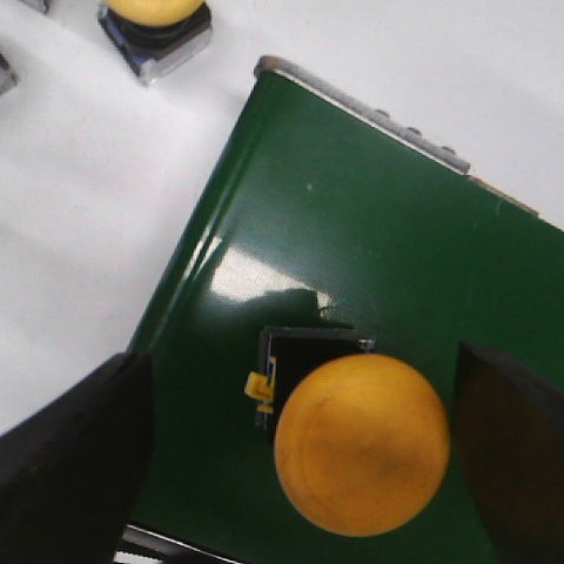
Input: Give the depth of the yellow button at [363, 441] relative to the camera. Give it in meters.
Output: roughly 0.118 m
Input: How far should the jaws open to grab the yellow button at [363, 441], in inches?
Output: roughly 1.4 in
